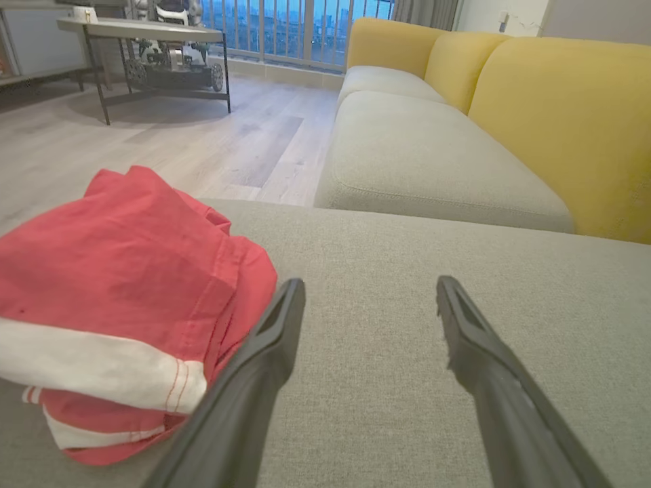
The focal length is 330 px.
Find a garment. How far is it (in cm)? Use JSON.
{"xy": [110, 291], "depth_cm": 18.3}
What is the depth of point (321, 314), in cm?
29.7
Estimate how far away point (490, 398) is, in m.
0.069
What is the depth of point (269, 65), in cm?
349.9
